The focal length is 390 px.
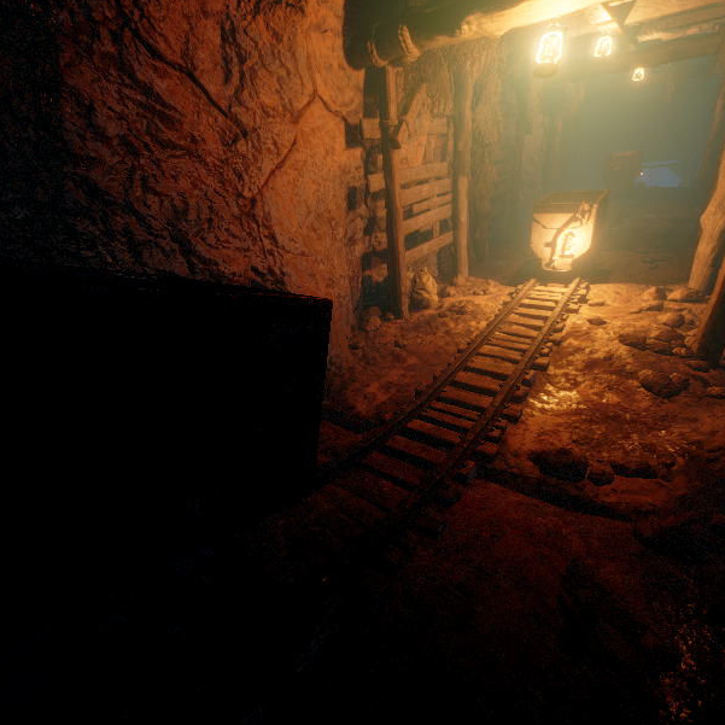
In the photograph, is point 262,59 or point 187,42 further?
point 262,59

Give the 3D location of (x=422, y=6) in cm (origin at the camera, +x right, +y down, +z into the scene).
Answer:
(77, -450, 490)

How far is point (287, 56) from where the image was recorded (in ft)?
14.0

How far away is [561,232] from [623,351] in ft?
9.61

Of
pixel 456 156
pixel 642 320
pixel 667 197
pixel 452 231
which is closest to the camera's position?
pixel 642 320

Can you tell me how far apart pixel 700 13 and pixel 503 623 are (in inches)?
428

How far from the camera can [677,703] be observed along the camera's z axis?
1611mm

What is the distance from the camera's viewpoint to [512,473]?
353 centimetres

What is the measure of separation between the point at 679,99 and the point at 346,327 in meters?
21.3

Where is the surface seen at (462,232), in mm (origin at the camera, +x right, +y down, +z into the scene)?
(2120, -2747, 8160)

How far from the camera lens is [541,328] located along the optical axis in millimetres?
5855

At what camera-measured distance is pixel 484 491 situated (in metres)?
3.18

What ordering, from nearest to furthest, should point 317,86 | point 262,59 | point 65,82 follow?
point 65,82, point 262,59, point 317,86

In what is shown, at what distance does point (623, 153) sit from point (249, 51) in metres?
13.9

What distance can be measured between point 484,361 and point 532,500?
224 cm

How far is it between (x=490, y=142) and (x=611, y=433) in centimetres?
685

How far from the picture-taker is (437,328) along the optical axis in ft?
20.5

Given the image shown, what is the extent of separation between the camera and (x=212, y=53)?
3.81 metres

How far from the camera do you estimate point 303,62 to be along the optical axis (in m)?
4.42

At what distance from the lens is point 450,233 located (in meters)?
8.19

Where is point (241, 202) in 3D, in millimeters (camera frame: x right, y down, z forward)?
(-1328, -1773, 4260)

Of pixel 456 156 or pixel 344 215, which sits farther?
pixel 456 156

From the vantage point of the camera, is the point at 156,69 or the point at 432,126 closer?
the point at 156,69
